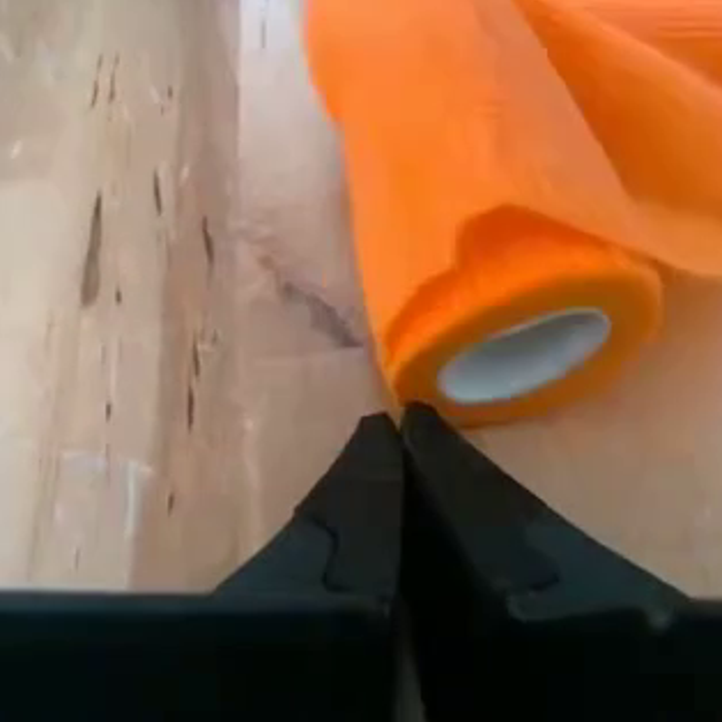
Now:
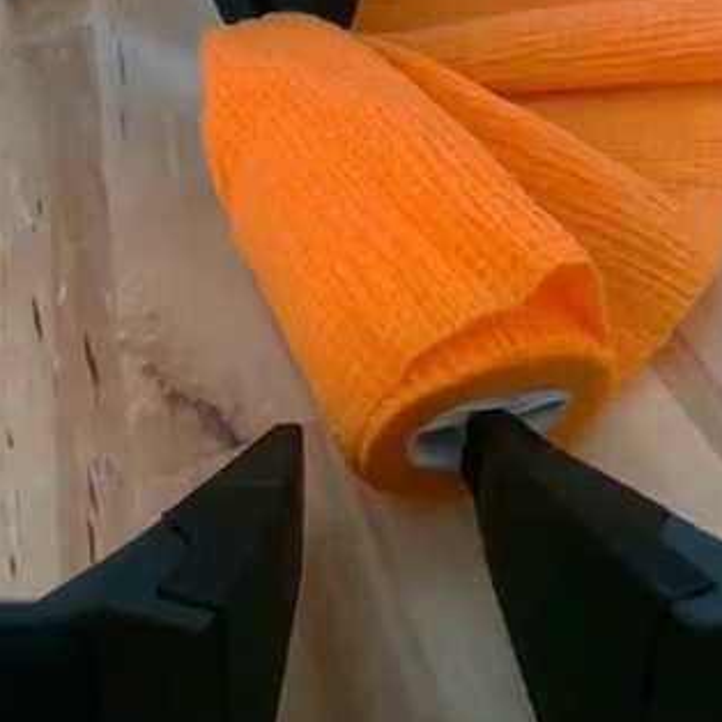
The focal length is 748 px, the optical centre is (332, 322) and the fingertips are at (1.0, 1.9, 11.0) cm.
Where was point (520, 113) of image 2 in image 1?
[663, 65]
